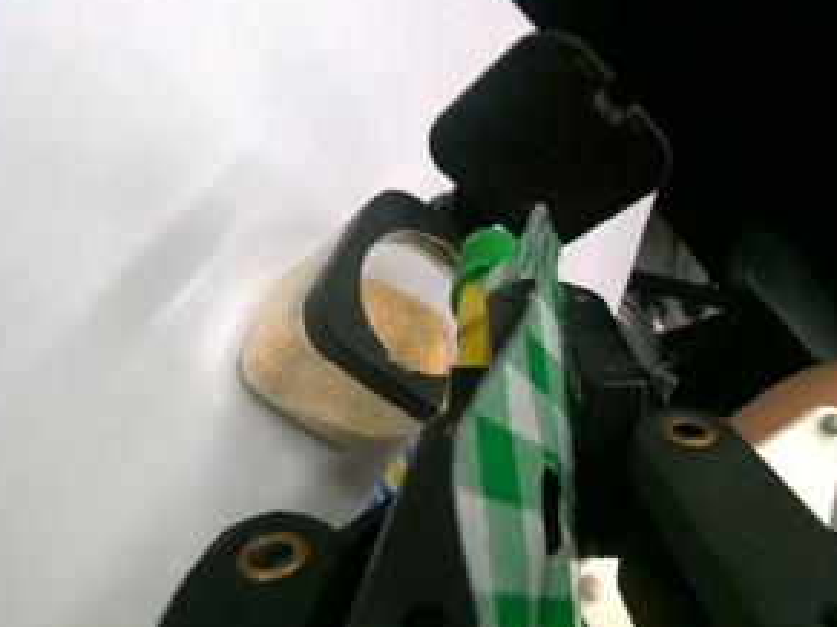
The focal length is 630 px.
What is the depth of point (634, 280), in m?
1.50
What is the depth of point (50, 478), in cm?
21.2
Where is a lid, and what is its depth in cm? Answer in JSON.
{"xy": [539, 142], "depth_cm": 22.8}
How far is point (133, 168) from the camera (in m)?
0.26
